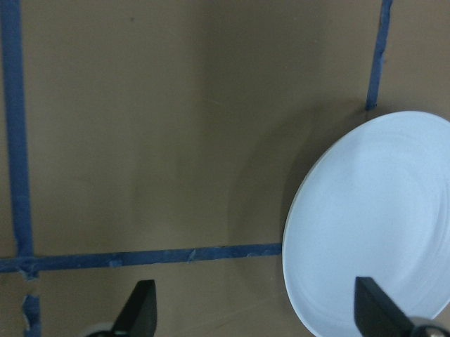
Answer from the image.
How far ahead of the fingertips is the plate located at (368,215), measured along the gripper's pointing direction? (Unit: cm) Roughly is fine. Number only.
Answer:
12
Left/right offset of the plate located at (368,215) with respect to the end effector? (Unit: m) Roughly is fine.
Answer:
right 0.11
